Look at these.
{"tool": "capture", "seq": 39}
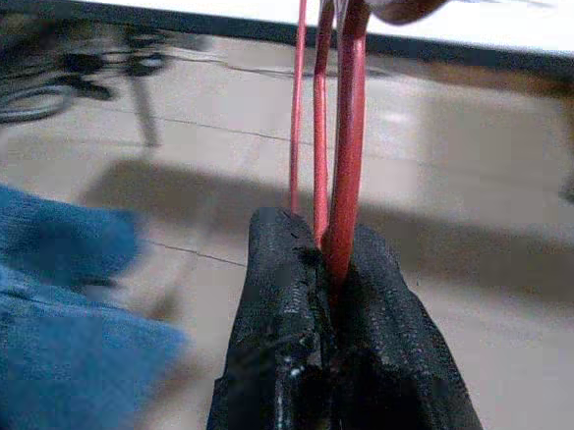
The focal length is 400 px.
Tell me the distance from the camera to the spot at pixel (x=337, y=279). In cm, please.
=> 7.0 centimetres.
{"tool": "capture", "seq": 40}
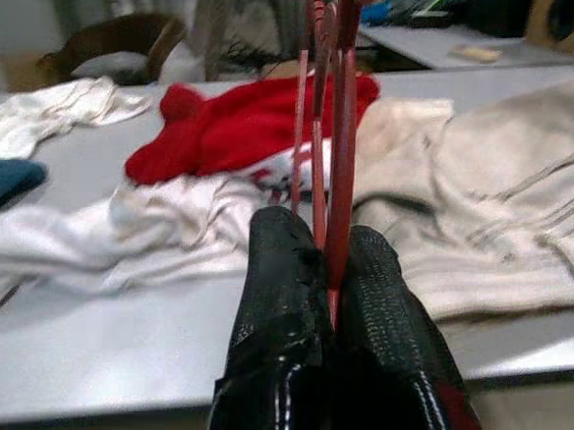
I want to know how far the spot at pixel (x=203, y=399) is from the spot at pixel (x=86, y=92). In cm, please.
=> 62.2 centimetres.
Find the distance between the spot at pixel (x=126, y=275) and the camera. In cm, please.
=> 29.0 centimetres.
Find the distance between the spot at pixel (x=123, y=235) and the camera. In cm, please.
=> 30.1 centimetres.
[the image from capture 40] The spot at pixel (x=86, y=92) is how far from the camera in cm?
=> 67.0 centimetres.
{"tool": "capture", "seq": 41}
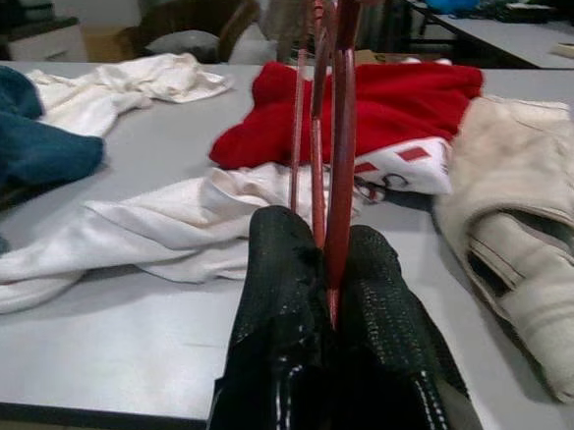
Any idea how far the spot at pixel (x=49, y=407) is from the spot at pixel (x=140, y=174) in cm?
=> 24.5 centimetres.
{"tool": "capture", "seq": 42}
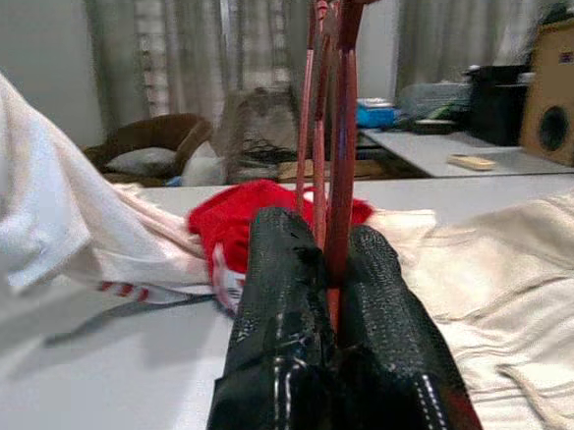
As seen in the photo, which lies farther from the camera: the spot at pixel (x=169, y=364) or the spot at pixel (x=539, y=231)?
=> The spot at pixel (x=539, y=231).
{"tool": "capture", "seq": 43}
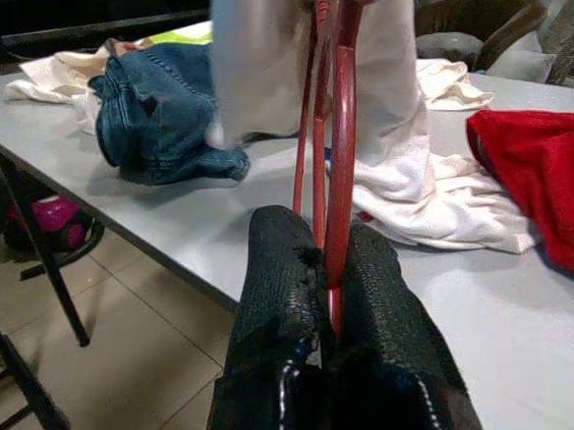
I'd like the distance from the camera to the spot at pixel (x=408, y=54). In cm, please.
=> 22.2 centimetres.
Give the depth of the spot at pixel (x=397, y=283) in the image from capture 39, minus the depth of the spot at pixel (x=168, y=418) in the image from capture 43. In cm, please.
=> -83.3 centimetres.
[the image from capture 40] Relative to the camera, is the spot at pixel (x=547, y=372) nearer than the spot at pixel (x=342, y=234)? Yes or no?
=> No.
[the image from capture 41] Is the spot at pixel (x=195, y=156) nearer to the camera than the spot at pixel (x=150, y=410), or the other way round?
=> The spot at pixel (x=150, y=410).
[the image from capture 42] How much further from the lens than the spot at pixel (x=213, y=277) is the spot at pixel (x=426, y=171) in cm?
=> 56.0 centimetres.
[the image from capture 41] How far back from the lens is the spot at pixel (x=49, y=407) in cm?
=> 19.6 centimetres.
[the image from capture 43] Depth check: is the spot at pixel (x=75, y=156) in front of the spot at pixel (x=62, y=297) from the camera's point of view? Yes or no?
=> Yes.
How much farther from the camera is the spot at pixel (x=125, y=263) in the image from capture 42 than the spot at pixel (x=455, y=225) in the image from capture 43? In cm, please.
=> 7.3 centimetres.
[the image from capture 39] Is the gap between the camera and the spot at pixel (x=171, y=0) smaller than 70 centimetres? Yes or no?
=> Yes.
